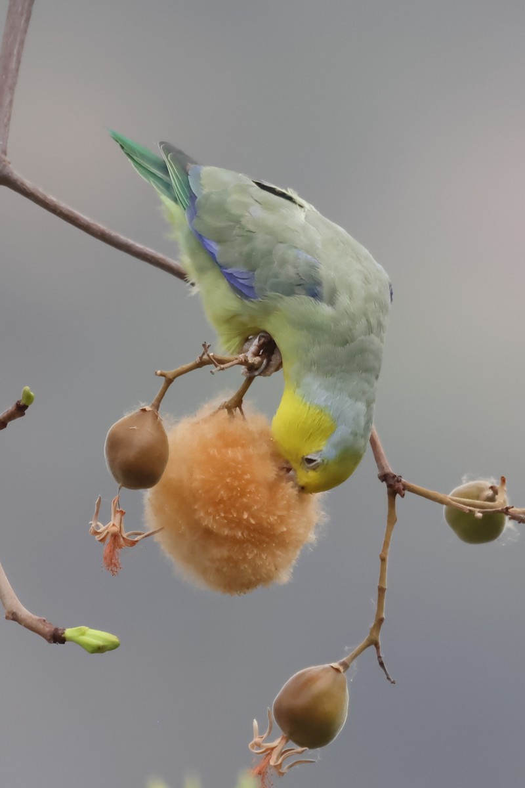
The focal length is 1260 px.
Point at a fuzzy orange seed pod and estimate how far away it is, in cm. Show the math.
Position in the image: (229, 503)
Edge pixels: (197, 413), (259, 584)
Apparent size = sqrt((259 - 197)^2 + (584 - 413)^2) = 182 px
True size: about 5.3 cm
Depth = focal length * true size / apparent size = 1260 * 5.3 / 182 = 36.7 cm
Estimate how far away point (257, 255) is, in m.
0.445
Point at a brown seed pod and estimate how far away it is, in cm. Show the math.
Position in the image: (312, 705)
Edge pixels: (294, 742), (334, 664)
Apparent size = sqrt((334 - 294)^2 + (742 - 664)^2) = 88 px
True size: about 2.6 cm
Depth = focal length * true size / apparent size = 1260 * 2.6 / 88 = 37.2 cm
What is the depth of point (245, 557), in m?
0.361
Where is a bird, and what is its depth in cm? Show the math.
Position in the image: (283, 301)
Edge pixels: (167, 143), (365, 449)
Apparent size = sqrt((365 - 167)^2 + (449 - 143)^2) = 364 px
True size: about 12.6 cm
Depth = focal length * true size / apparent size = 1260 * 12.6 / 364 = 43.6 cm
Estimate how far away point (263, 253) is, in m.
0.444
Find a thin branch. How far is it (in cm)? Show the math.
Position in the image: (381, 595)
Edge pixels: (346, 670), (395, 492)
Apparent size = sqrt((395 - 346)^2 + (670 - 492)^2) = 185 px
True size: about 5.5 cm
Depth = focal length * true size / apparent size = 1260 * 5.5 / 185 = 37.5 cm
